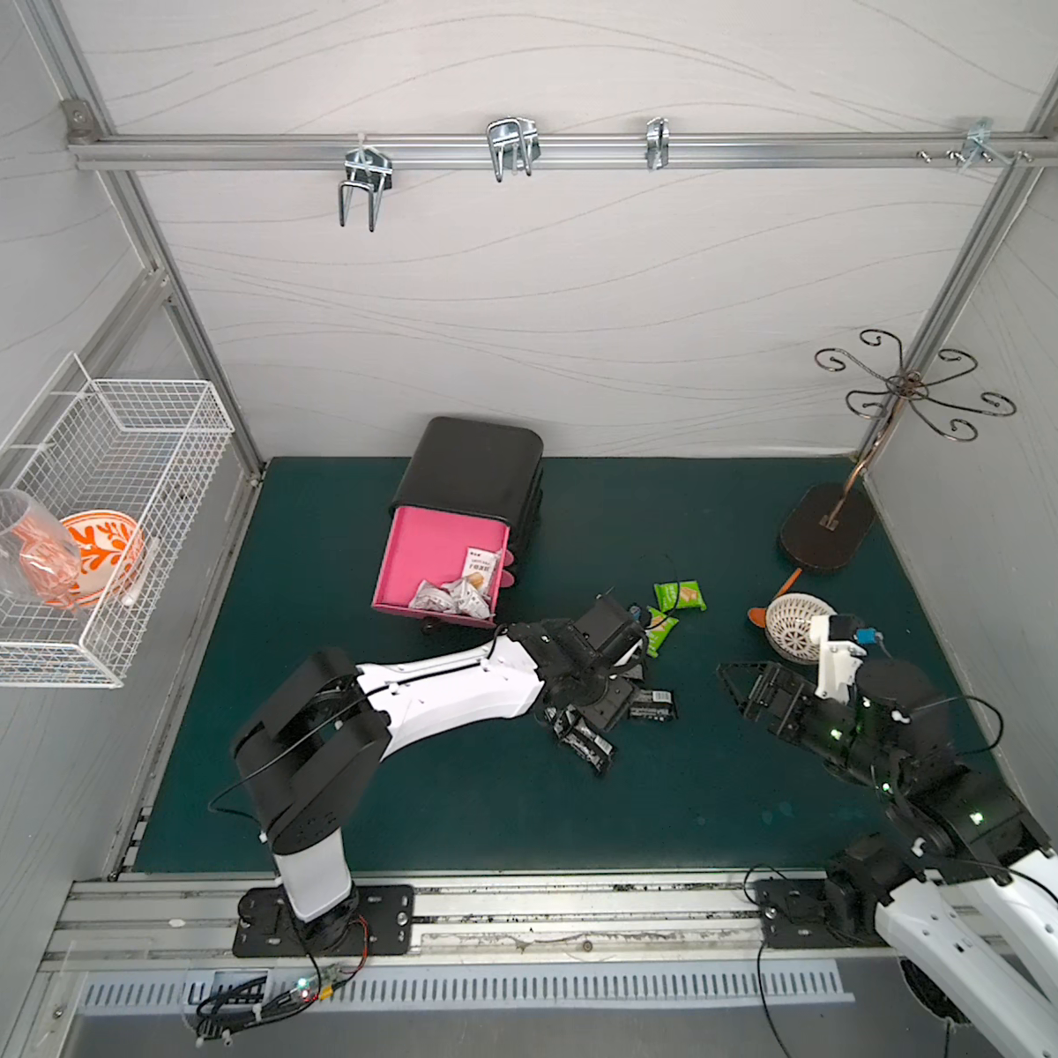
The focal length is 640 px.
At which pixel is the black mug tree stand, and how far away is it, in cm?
(829, 528), 112.3 cm
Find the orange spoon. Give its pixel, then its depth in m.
(757, 616), 1.006 m
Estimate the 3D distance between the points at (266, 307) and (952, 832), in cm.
107.6
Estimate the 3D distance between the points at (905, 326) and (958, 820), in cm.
83.8
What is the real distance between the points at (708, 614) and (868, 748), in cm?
42.9
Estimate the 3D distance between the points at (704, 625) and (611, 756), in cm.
27.1
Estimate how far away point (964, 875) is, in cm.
50.8
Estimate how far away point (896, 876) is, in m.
0.655
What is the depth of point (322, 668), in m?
0.488
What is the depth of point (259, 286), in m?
0.996
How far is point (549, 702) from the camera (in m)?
0.625
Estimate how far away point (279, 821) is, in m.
0.452
